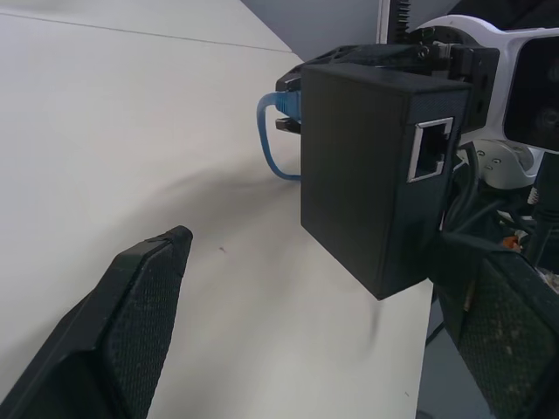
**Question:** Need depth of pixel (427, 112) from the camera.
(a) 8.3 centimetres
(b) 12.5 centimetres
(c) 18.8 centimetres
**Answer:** (a) 8.3 centimetres

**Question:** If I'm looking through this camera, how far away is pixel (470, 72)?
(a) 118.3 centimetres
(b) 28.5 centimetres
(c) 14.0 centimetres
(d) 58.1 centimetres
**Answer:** (c) 14.0 centimetres

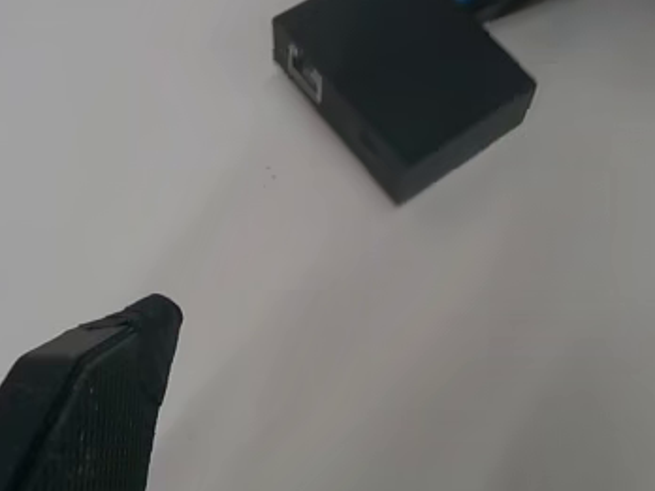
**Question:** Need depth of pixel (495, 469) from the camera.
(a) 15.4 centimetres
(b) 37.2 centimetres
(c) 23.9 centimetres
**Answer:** (a) 15.4 centimetres

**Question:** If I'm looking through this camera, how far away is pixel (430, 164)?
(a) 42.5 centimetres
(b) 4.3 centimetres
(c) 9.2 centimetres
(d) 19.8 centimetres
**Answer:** (d) 19.8 centimetres

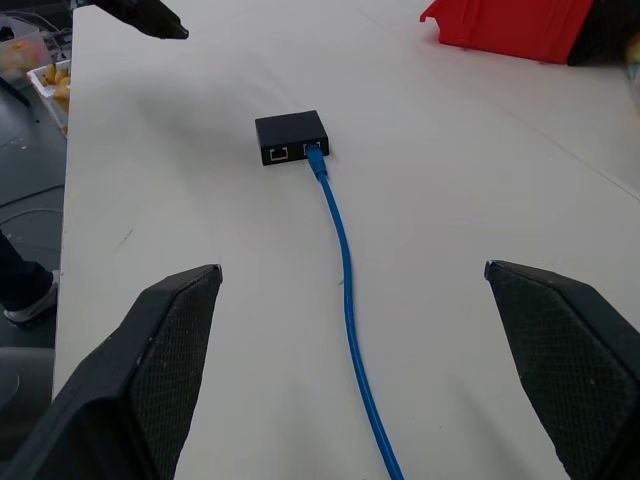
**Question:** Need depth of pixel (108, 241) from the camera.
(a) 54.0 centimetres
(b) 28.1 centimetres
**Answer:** (b) 28.1 centimetres

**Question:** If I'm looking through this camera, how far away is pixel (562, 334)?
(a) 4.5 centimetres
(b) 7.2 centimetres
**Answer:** (b) 7.2 centimetres

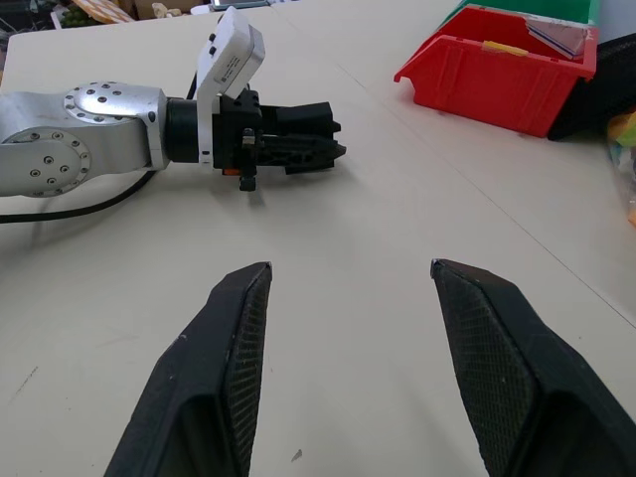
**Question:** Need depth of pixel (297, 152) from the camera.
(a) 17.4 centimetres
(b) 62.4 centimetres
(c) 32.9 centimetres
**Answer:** (c) 32.9 centimetres

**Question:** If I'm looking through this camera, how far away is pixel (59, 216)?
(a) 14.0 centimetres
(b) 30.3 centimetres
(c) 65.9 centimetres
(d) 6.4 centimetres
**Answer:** (b) 30.3 centimetres

